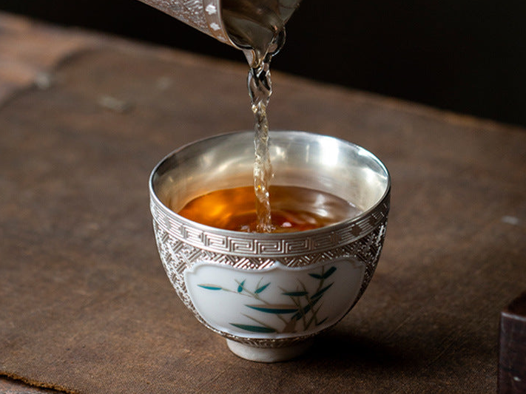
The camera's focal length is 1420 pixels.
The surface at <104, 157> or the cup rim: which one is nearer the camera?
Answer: The cup rim
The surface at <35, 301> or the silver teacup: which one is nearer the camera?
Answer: The silver teacup
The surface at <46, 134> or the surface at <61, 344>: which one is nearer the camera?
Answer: The surface at <61, 344>
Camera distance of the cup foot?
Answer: 41.8 cm
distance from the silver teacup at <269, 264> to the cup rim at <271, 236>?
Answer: 0.9 cm
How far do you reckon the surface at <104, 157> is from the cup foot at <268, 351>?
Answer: 15.7 cm
